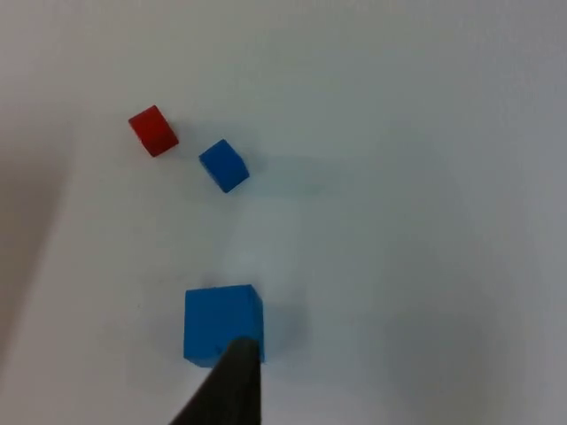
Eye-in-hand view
From where the picture was taken, pixel (393, 162) is about 0.471 meters away.
The distance from the camera to pixel (232, 281) is 0.445 meters.
The Euclidean distance from pixel (232, 281) to pixel (81, 190) measures 0.171 meters.
Pixel (559, 56) is at a depth of 0.493 meters.
